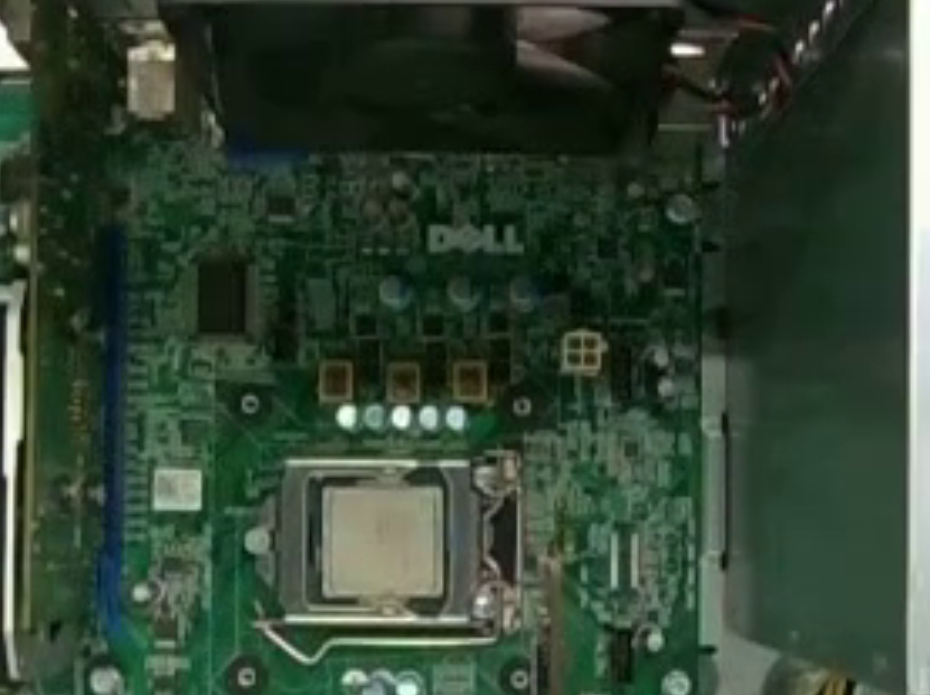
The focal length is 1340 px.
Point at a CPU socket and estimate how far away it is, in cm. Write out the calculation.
Pixel: (391, 545)
Opposite edges: (273, 543), (518, 543)
Size in the image = 518 − 273 = 245 px
Actual size ≈ 6.6 cm
Depth = focal length × actual size / size in the image = 1340 × 6.6 / 245 = 36.1 cm
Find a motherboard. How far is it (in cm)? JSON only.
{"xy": [219, 454], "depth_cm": 36.6}
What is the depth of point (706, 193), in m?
0.37
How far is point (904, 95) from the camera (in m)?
0.23
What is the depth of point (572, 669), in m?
0.37
